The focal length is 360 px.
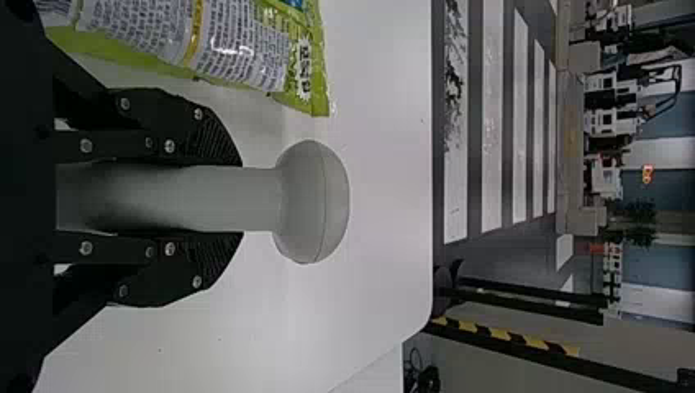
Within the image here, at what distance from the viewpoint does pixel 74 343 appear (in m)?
0.208

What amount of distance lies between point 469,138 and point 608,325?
1.523 metres

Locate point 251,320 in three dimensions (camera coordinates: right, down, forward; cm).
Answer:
(-8.7, 10.8, 30.5)

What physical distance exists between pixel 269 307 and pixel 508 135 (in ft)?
12.093

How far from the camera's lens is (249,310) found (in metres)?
0.304

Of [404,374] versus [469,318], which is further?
[469,318]

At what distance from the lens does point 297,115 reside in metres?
0.344

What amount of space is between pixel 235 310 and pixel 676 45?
671.5cm

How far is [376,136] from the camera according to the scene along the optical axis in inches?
17.57

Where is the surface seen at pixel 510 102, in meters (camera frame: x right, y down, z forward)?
(1.582, -0.933, 3.562)

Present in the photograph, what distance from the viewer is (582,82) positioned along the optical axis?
6692mm

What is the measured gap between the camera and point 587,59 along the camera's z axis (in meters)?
5.558

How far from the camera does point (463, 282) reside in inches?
100.17

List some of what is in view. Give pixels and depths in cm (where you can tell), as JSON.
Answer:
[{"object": "scanner", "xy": [313, 202]}, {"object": "green bag", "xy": [246, 49], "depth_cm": 23.4}]

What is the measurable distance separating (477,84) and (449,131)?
690 millimetres

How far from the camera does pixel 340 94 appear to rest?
392mm

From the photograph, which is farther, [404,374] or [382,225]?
[404,374]

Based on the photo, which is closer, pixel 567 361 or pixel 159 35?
pixel 159 35
